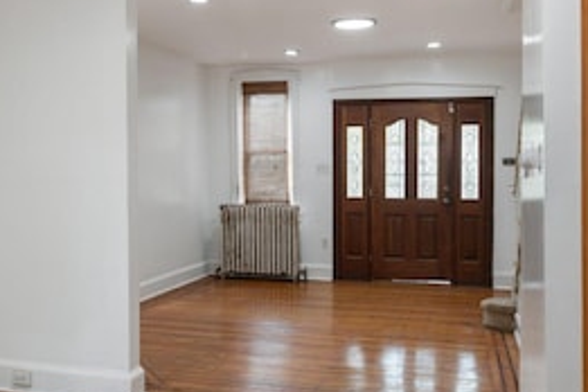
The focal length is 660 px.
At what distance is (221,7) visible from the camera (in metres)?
5.34

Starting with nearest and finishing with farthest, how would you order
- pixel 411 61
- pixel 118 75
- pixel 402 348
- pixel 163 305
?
pixel 118 75 → pixel 402 348 → pixel 163 305 → pixel 411 61

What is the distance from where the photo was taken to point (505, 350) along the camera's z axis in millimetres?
5159

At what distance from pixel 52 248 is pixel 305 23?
323cm

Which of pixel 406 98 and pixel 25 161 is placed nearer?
pixel 25 161

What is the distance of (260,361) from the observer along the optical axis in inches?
187

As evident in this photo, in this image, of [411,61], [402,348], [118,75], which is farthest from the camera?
[411,61]

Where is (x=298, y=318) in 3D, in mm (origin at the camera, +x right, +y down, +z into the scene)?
(22, 1108, 6112)

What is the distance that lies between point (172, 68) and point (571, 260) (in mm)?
5854

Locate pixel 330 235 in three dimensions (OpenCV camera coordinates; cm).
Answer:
(42, 47, 825)

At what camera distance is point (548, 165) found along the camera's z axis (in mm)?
2422

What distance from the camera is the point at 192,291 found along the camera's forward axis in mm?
7342

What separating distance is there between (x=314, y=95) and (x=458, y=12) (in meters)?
2.77

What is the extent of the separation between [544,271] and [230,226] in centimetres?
593

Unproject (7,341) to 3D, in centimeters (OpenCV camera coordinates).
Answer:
(-176, 89, 400)

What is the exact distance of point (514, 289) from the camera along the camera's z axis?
676 cm

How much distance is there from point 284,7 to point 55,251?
2.77m

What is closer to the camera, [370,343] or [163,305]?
[370,343]

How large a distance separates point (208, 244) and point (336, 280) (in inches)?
66.4

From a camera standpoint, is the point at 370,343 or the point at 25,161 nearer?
the point at 25,161

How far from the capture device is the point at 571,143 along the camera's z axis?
2.39 meters

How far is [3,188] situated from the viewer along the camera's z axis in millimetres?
3942

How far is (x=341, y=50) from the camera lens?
7.45 meters
